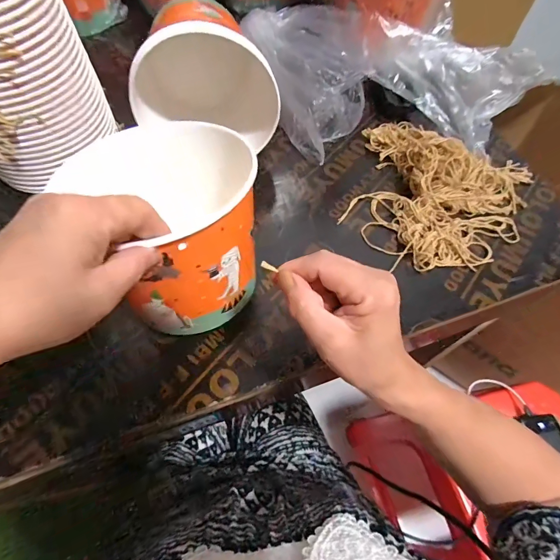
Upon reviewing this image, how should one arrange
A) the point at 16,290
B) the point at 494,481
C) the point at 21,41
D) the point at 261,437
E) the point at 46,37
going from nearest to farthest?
the point at 16,290 → the point at 494,481 → the point at 21,41 → the point at 46,37 → the point at 261,437

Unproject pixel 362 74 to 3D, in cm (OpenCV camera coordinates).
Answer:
(12.9, -32.2, 55.2)

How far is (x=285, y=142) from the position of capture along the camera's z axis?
50.3 centimetres

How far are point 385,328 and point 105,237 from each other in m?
0.174

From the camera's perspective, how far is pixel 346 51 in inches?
21.92

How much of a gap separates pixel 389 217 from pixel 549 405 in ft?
1.780

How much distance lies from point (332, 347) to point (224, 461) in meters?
0.417

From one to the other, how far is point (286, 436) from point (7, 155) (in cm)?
50.1

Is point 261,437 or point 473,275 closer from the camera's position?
point 473,275

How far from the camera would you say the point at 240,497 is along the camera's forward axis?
1.131 feet

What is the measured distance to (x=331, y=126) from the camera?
1.694 feet

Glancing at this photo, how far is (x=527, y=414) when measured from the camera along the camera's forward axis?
2.154 feet

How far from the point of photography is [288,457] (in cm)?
49.0

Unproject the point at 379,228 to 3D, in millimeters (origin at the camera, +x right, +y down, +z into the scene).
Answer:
(125, -64, 441)

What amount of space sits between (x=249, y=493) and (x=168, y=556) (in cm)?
13.3

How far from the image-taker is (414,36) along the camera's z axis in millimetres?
539

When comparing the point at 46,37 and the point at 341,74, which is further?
the point at 341,74

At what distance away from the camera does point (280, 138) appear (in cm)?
50.5

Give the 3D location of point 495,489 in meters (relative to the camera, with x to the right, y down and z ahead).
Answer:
(0.175, 0.170, 0.280)

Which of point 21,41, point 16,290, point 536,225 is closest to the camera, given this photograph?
point 16,290

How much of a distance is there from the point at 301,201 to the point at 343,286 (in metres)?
0.264

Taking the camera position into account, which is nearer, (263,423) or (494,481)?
(494,481)

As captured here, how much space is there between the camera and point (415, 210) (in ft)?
1.433
